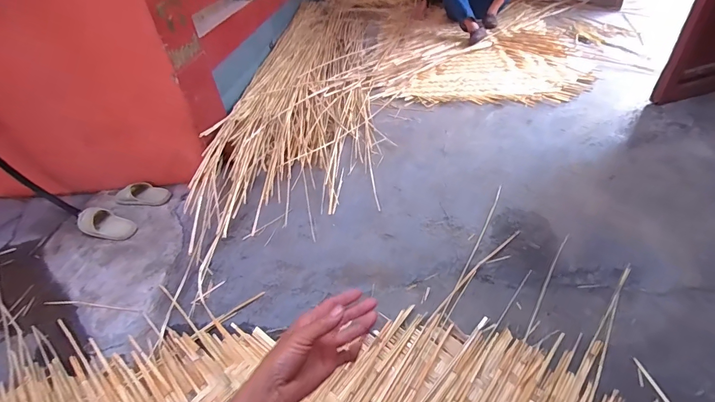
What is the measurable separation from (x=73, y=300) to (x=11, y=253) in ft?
1.533

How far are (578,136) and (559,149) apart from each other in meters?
0.128

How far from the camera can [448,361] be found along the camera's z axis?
36.13 inches

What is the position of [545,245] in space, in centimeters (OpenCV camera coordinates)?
(59.8, 14.3, 114.2)

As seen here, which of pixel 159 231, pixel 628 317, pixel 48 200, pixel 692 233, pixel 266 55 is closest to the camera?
pixel 628 317

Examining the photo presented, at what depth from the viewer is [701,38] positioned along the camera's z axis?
1527 mm

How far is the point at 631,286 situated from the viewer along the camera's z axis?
107.5 cm

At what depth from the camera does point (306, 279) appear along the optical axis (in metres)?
1.163

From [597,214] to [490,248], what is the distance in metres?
0.377

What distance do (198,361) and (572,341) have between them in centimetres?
100.0

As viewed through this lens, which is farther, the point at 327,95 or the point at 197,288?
the point at 327,95

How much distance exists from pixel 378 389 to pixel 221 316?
53.4cm

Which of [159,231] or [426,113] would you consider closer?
[159,231]

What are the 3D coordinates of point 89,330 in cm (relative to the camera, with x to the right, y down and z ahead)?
(-82.5, 39.8, 110.7)

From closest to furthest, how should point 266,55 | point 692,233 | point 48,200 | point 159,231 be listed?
point 692,233, point 159,231, point 48,200, point 266,55

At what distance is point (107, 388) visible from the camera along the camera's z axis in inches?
37.96

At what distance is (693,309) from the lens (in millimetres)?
1015

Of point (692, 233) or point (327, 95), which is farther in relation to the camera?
point (327, 95)

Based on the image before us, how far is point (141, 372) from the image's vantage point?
3.271 feet

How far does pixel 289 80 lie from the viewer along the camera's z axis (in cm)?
199.4

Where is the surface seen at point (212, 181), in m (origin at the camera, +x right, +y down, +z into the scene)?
(-0.540, -0.073, 1.338)

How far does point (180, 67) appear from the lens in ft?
4.125

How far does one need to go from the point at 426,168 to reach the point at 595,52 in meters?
1.590
